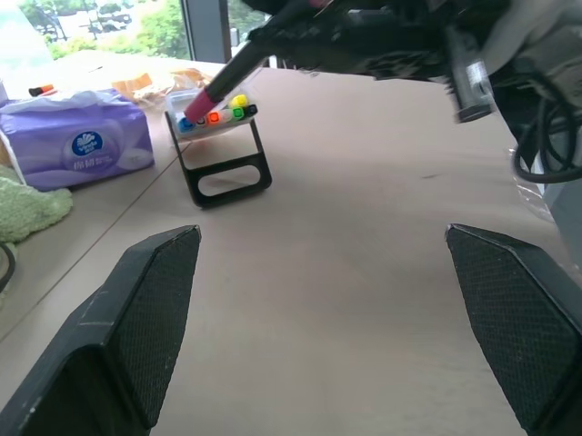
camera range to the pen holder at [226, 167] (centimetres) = 32.3
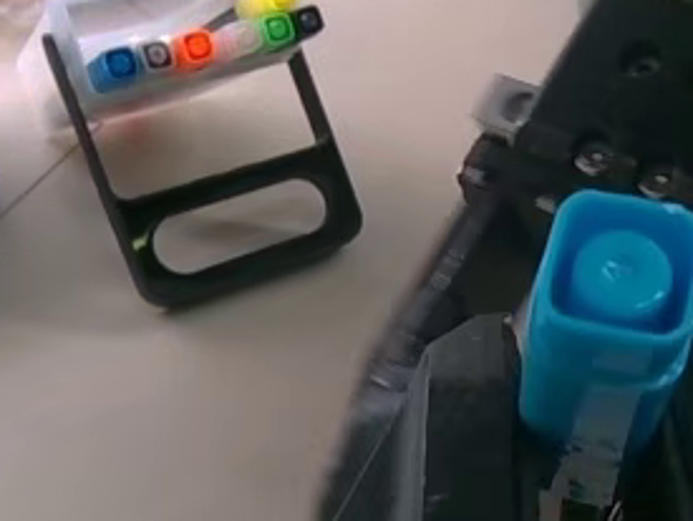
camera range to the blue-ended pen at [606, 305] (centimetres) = 6.9
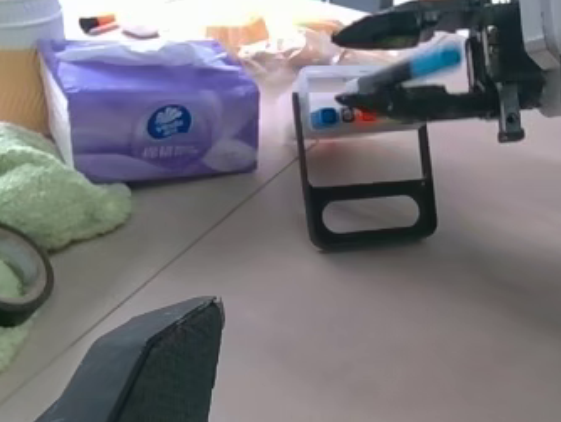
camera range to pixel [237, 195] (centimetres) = 43.1
